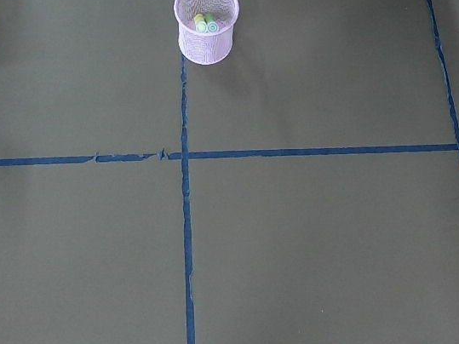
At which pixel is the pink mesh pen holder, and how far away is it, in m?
(206, 28), 0.805 m
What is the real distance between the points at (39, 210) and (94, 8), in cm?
32.2
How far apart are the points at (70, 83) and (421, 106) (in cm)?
52.7
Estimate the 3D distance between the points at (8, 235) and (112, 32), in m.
0.331
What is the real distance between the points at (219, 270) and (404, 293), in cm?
24.5
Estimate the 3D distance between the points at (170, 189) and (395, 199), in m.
0.313
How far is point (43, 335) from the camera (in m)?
0.732
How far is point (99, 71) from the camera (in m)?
0.882
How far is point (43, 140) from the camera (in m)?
0.837
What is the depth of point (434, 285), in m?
0.775
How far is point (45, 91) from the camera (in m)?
0.864
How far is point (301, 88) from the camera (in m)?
0.884
